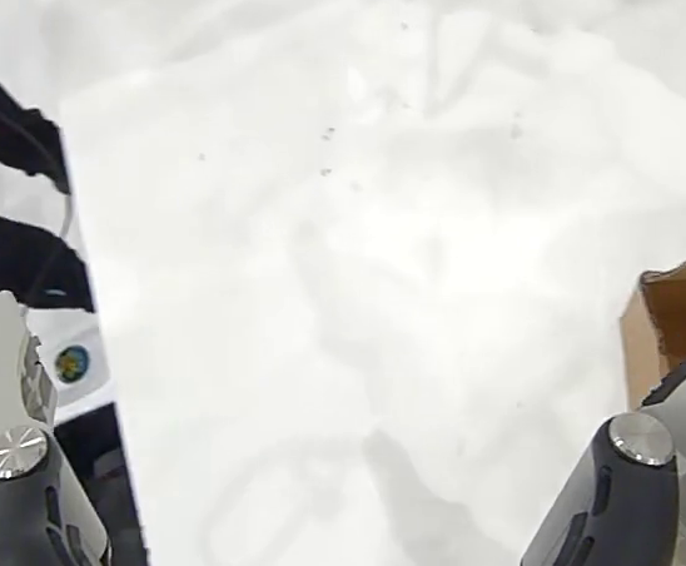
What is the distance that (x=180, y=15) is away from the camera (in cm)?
36.1

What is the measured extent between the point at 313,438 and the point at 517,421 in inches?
3.60

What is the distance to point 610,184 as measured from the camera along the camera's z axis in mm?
248

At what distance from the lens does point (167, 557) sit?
29.2 centimetres

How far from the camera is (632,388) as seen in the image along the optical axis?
0.712 ft

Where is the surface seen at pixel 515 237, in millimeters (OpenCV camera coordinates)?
(71, -19, 260)

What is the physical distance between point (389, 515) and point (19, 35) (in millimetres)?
1566

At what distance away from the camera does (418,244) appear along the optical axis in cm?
27.6

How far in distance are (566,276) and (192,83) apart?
0.774 ft

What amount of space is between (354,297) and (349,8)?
15.7cm

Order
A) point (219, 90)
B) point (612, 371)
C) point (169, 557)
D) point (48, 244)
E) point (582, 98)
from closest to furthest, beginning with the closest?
point (612, 371) < point (582, 98) < point (169, 557) < point (219, 90) < point (48, 244)

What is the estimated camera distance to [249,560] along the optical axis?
0.906 feet

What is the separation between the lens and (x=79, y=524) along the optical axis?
8.3 cm

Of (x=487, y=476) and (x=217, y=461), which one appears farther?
(x=217, y=461)

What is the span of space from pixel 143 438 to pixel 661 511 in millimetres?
285

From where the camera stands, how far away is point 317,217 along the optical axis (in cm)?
29.8

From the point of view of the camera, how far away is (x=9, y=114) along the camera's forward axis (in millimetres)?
944

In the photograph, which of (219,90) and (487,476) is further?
(219,90)

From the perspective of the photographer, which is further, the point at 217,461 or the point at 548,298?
the point at 217,461

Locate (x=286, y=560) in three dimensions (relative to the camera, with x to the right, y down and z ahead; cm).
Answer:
(-2.8, 12.3, 27.0)

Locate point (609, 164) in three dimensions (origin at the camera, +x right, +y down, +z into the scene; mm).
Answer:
(110, -50, 250)

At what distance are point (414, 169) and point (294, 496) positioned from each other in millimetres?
159

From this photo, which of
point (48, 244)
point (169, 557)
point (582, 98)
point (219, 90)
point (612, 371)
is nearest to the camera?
point (612, 371)
